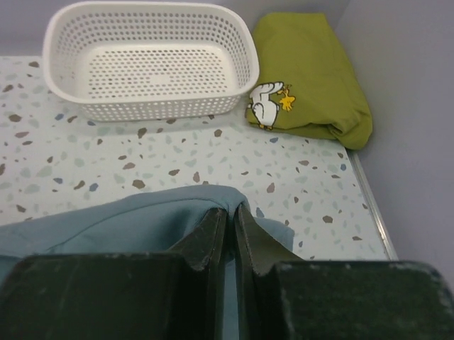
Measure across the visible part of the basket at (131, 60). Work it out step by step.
True size ≈ 35.6 cm
Edges: (43, 61), (257, 61)
Size in pixels = 257 - 43 = 214 px
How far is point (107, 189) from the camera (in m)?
0.45
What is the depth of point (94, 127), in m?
0.50
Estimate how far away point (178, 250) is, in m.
0.08
